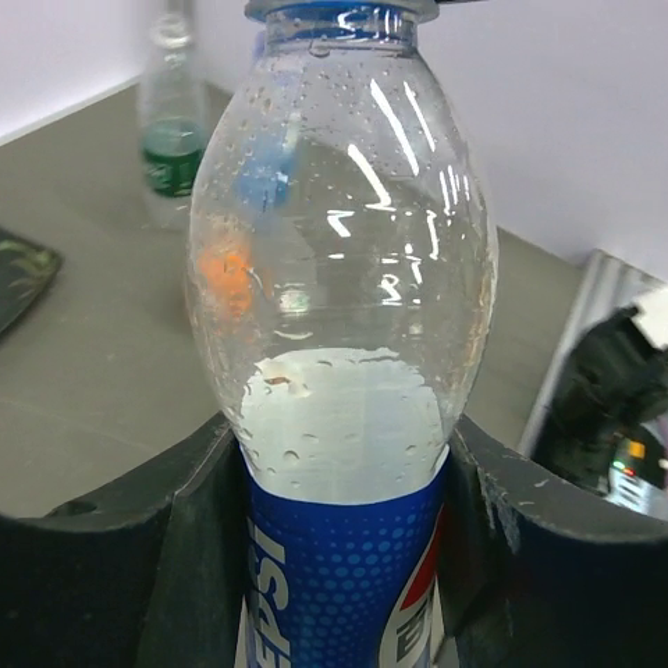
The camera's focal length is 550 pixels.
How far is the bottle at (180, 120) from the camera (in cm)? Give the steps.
Actual size ≈ 6.3 cm
Edges: (140, 122), (205, 120)
Size in pixels = √((205 − 140)² + (122 − 120)²) = 65 px
Depth = focal length × actual size / size in pixels = 550 × 6.3 / 65 = 53.3 cm
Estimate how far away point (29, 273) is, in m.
0.534
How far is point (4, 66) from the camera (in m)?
0.660
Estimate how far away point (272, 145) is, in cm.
9.1
